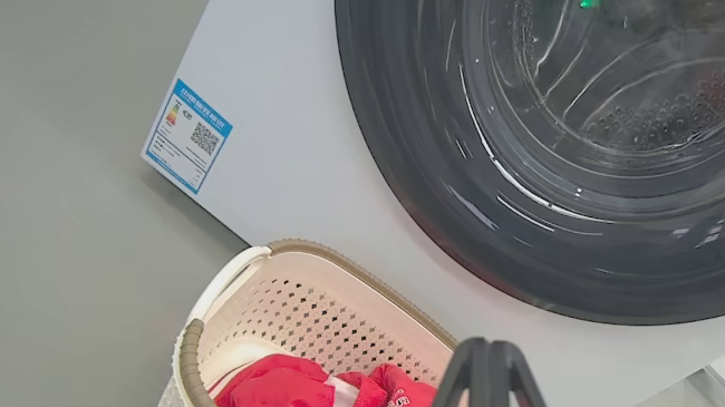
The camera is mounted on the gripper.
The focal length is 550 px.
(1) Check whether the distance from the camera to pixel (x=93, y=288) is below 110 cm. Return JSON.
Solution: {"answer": true}
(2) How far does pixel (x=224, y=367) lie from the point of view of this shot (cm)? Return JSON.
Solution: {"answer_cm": 55.6}
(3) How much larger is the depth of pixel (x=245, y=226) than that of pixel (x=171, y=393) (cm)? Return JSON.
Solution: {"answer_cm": 24.7}
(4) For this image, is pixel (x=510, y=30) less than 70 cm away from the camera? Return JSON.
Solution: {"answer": true}
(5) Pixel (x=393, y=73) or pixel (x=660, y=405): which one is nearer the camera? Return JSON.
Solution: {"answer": "pixel (x=393, y=73)"}
